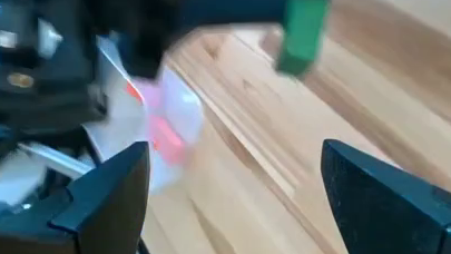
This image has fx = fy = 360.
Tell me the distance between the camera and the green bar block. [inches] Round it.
6
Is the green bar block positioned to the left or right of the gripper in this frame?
right
